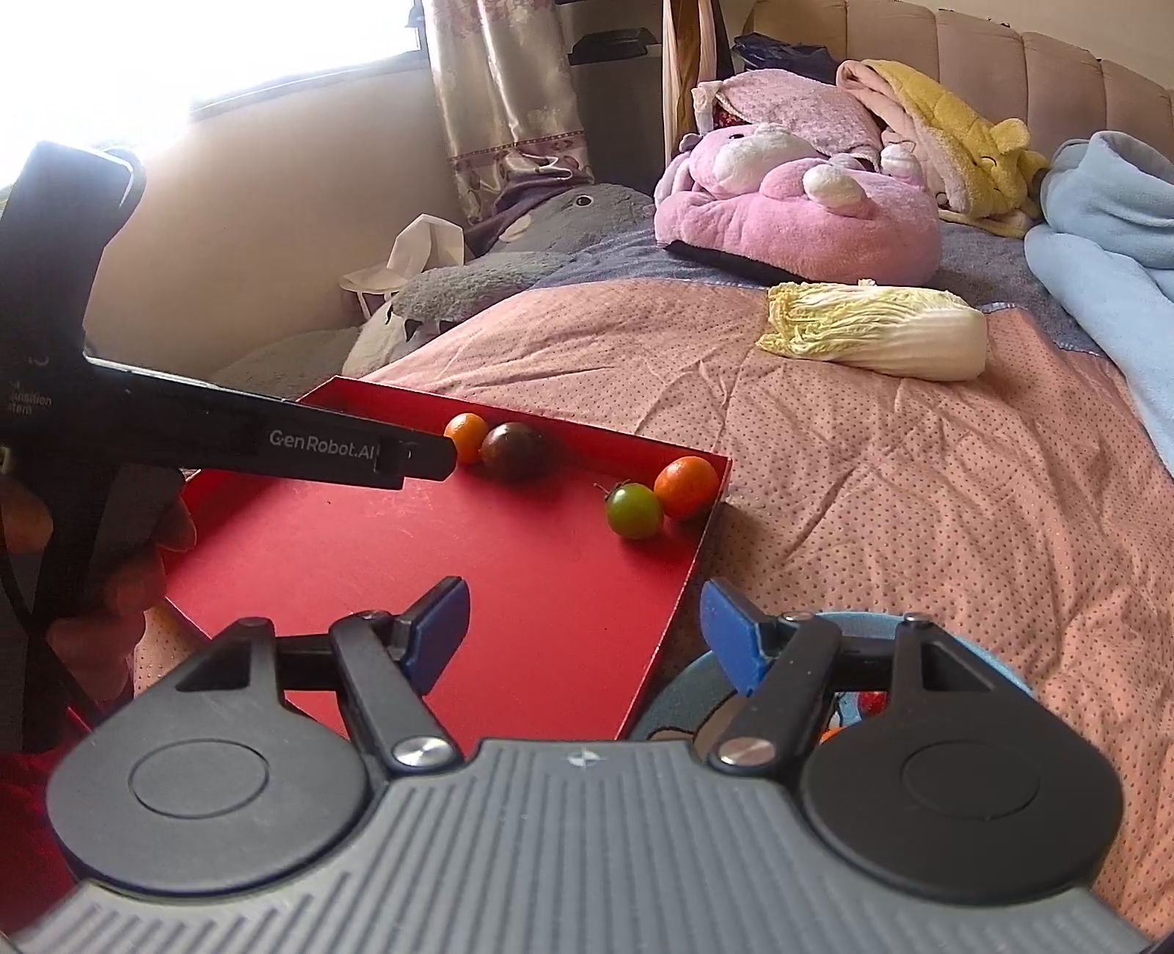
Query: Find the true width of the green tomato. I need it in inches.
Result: 1.2 in
